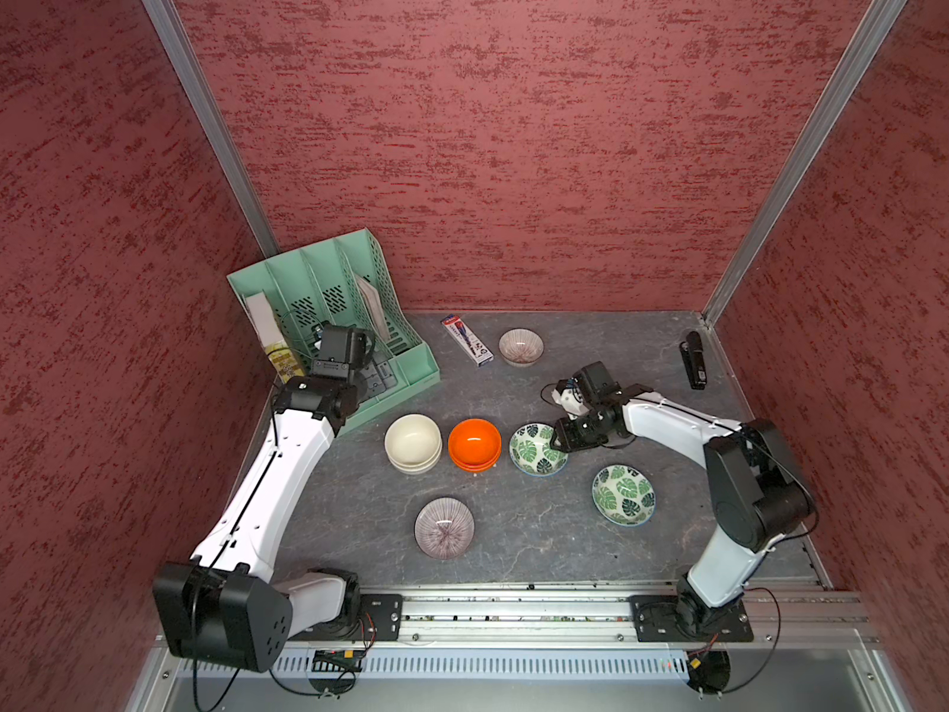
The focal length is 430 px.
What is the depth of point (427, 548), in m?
0.807
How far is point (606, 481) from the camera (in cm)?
89.1
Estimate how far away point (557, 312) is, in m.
1.260
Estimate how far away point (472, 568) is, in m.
0.812
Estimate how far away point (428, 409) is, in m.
1.034
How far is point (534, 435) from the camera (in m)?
0.952
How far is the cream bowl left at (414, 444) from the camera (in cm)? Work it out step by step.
Physical span ≈ 13.1 cm
Endpoints: (414, 412), (414, 477)
Span in the image = 477 - 412 = 65 px
Depth = focal length × physical span / span in the image = 430 × 13.1 / 65 = 86.7 cm
